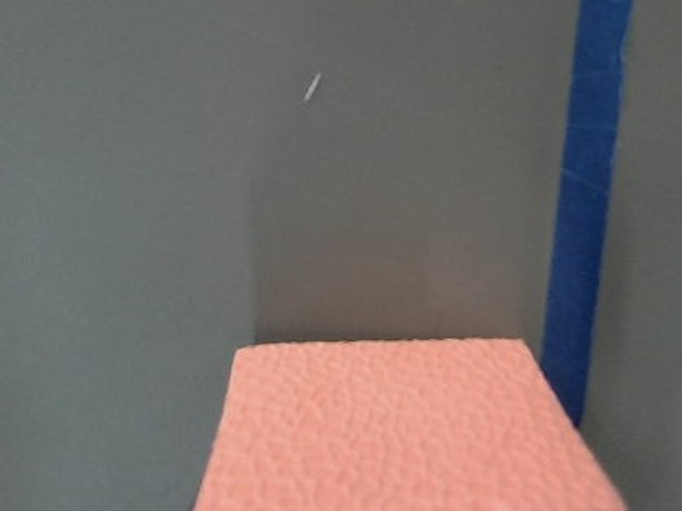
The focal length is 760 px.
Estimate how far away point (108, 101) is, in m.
0.156
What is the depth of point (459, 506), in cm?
10.3
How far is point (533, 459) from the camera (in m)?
0.114
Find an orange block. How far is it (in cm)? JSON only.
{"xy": [407, 466], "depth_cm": 11.3}
